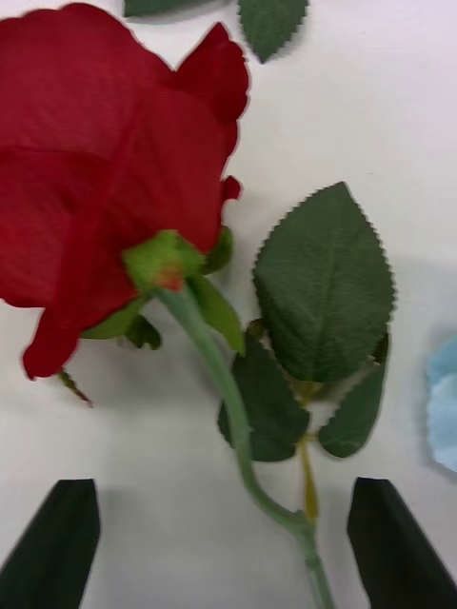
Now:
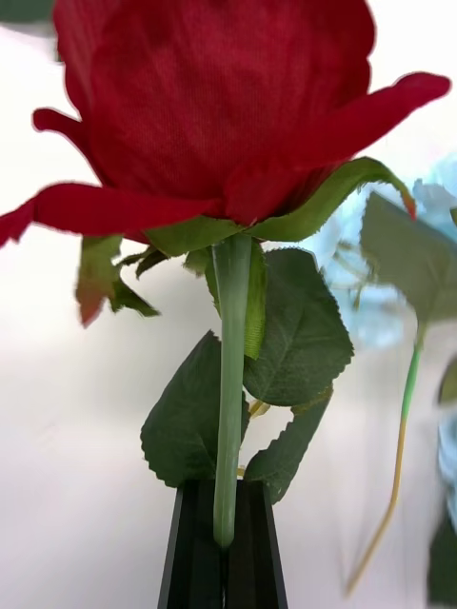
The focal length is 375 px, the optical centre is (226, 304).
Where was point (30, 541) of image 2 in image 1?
out of view
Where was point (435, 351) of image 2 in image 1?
out of view
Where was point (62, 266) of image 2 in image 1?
hidden
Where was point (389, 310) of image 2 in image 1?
out of view
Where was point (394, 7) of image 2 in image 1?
out of view
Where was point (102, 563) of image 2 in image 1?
out of view
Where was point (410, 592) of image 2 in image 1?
out of view
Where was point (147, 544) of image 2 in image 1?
out of view
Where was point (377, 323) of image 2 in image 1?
out of view
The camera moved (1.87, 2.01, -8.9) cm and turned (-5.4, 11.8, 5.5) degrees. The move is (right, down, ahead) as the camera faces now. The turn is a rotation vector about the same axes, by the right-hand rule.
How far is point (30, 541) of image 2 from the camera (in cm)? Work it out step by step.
Same point in image 1: out of view, so can't triangulate
Depth ≈ 19.2 cm
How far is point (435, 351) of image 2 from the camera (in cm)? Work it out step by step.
Same point in image 1: out of view, so can't triangulate
Depth ≈ 29.4 cm
